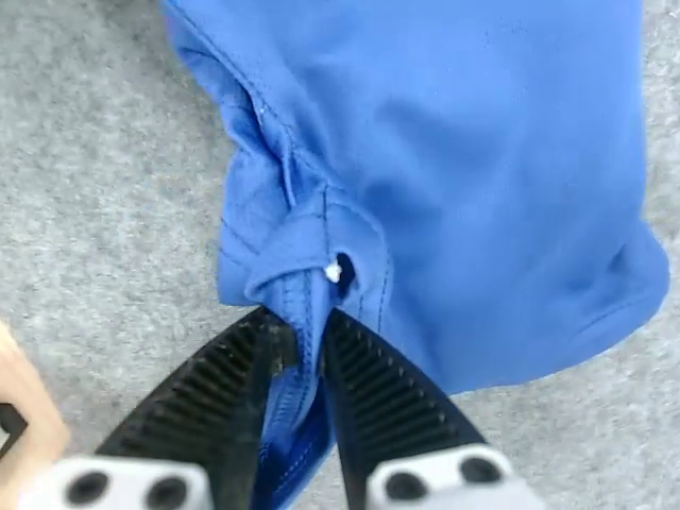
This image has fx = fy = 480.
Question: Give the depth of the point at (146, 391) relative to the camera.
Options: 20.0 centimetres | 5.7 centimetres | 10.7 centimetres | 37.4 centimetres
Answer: 20.0 centimetres

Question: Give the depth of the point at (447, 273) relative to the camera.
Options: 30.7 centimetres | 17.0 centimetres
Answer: 17.0 centimetres

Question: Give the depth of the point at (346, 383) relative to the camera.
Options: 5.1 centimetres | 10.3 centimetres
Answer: 10.3 centimetres

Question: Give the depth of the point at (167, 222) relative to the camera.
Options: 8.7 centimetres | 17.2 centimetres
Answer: 17.2 centimetres

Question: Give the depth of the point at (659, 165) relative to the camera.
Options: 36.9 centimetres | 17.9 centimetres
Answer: 17.9 centimetres

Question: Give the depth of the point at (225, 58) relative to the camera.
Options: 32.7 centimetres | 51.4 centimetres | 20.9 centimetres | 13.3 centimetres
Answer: 13.3 centimetres

